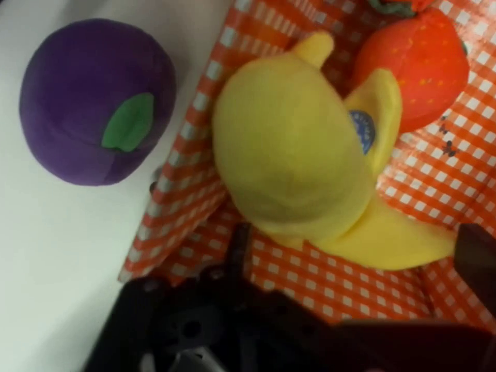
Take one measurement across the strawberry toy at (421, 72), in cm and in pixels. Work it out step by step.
Actual size ~ 4.5 cm
Endpoints: (379, 30), (452, 103)
Apparent size = sqrt((452 - 379)**2 + (103 - 30)**2) = 103 px
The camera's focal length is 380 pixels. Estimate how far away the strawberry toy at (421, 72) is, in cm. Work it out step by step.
Depth = focal length * actual size / apparent size = 380 * 4.5 / 103 = 16.6 cm
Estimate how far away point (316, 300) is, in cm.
18.9
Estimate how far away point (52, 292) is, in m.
0.277
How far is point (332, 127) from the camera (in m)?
0.114
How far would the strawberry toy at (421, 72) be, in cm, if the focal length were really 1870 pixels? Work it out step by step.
Depth = focal length * actual size / apparent size = 1870 * 4.5 / 103 = 81.7 cm
